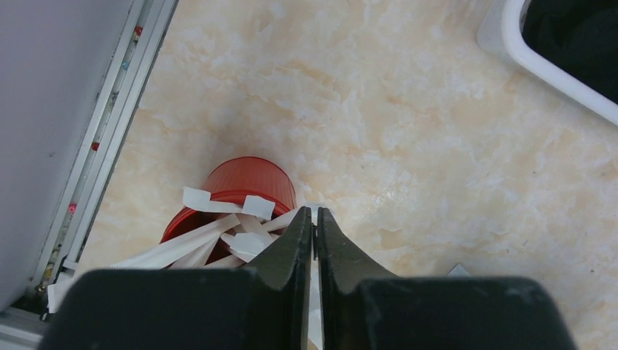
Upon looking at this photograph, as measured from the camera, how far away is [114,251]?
0.356 metres

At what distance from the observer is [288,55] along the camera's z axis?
0.330 metres

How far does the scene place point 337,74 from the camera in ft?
1.116

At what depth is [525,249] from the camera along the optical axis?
0.422m

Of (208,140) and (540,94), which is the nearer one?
(208,140)

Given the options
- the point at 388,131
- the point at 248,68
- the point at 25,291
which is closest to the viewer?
the point at 248,68

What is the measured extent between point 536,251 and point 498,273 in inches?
2.40

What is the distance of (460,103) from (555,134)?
13.6 cm

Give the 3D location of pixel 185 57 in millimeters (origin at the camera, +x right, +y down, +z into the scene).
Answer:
(-131, -120, 319)

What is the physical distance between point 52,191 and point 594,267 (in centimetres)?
71.7

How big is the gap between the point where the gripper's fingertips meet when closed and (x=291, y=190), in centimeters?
19.9

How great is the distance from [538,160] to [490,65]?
0.140m

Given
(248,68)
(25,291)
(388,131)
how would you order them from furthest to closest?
(25,291)
(388,131)
(248,68)

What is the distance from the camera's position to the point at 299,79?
337 millimetres

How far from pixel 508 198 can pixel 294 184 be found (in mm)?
275

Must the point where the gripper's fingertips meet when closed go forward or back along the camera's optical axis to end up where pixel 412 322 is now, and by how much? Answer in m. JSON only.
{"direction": "back", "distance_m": 0.116}

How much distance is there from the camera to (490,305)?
0.031 metres

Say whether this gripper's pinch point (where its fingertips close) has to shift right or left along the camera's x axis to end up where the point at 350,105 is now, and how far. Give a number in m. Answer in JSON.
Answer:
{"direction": "right", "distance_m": 0.040}

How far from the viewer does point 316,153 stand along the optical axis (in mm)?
358

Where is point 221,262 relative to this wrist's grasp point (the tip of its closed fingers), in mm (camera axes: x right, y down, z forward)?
(-76, 53, 108)

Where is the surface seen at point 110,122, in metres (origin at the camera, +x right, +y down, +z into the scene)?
(-0.235, -0.061, 0.360)

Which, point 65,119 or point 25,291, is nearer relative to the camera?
point 65,119

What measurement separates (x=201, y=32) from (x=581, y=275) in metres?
0.585

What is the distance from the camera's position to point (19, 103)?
10.23 inches

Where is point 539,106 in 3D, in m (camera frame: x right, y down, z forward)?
(0.273, -0.083, 0.377)

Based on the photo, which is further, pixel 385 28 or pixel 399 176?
pixel 399 176

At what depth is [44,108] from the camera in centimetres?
29.1
